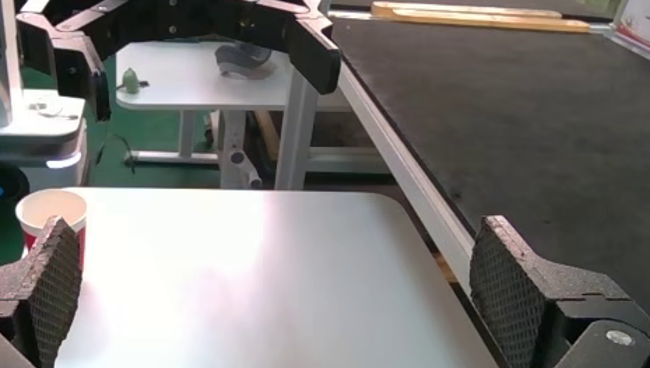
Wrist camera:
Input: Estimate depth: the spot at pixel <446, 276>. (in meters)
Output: Roughly 0.883 m from the viewpoint.
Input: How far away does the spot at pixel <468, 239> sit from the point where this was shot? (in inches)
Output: The spot at pixel <468, 239> sits about 22.7 in away.
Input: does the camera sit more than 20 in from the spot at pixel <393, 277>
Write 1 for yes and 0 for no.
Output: 1
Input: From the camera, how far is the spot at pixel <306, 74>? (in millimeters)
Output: It's roughly 302 mm from the lens.
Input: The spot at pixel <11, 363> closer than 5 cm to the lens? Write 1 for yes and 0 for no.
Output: 0
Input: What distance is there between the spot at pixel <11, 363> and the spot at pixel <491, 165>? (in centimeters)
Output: About 65.6 cm, straight-line.
